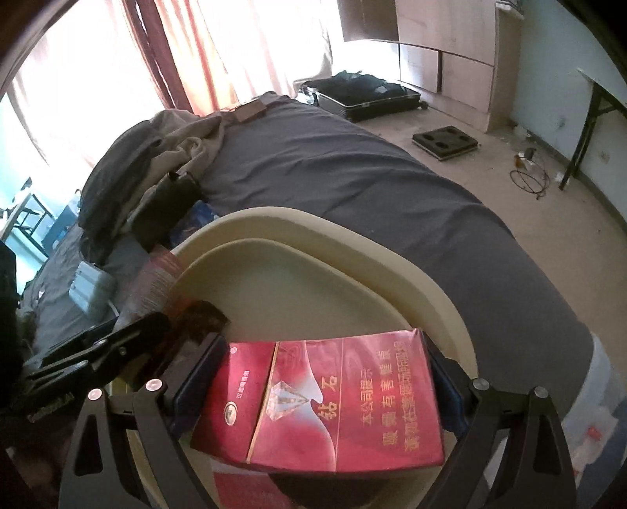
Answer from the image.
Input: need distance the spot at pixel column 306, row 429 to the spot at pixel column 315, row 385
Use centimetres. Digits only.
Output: 1.7
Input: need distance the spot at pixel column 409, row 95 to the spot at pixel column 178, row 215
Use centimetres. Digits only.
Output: 160.4
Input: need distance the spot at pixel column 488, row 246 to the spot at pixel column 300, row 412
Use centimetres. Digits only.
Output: 20.2
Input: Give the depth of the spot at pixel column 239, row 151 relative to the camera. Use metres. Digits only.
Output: 0.323
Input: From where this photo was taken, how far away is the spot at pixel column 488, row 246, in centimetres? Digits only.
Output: 17.6
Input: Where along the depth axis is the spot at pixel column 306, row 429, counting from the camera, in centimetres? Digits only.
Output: 6.7
